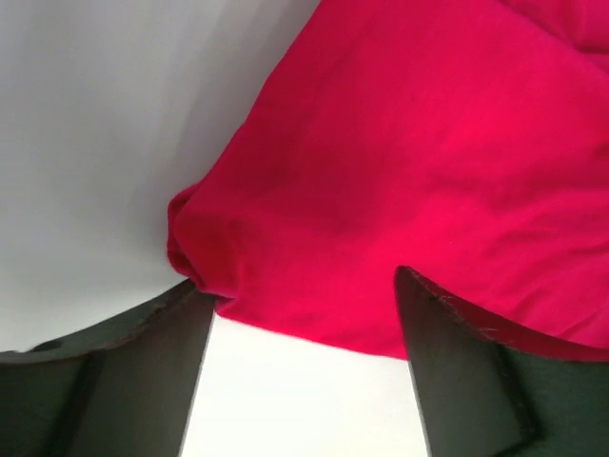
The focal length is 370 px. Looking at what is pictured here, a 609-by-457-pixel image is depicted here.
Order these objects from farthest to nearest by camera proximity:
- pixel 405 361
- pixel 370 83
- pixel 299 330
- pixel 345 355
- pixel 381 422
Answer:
1. pixel 381 422
2. pixel 405 361
3. pixel 345 355
4. pixel 299 330
5. pixel 370 83

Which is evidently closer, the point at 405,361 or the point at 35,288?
the point at 35,288

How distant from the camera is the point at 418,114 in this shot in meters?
0.14

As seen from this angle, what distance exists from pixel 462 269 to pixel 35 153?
7.69 inches

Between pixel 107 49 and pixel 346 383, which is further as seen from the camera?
pixel 346 383

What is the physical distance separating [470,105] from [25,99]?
154 millimetres

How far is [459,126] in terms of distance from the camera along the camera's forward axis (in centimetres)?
15.6

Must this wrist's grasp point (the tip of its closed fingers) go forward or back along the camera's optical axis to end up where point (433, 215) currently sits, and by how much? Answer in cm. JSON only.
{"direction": "forward", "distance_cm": 2.4}

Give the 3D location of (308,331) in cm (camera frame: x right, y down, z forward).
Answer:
(0.0, 5.0, 18.4)

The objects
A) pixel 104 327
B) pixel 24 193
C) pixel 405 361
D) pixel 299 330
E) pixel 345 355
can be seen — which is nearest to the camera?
pixel 104 327

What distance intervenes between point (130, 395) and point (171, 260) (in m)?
0.06

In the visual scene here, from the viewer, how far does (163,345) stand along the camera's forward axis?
0.315 ft

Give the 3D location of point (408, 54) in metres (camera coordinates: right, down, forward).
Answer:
(0.036, -0.063, 0.131)

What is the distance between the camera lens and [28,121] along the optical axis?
10.3 cm

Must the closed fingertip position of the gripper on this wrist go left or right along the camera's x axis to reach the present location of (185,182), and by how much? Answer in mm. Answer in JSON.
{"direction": "left", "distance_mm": 40}

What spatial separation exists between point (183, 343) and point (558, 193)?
19.9 centimetres

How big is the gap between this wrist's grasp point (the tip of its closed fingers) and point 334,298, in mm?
37

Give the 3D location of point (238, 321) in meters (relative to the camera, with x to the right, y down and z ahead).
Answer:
(-0.031, 0.040, 0.164)

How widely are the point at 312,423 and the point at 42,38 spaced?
0.23 meters

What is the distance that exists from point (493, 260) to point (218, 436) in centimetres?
18.0

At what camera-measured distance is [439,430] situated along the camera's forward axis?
10.1cm

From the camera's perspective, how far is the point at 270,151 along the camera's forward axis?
0.13 meters

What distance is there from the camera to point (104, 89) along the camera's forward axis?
106 millimetres

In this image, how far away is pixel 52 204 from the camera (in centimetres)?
11.5

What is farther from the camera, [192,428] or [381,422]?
[381,422]

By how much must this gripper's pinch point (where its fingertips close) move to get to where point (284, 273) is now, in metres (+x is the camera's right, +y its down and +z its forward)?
(-0.008, 0.000, 0.008)

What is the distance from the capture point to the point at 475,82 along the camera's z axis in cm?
14.8
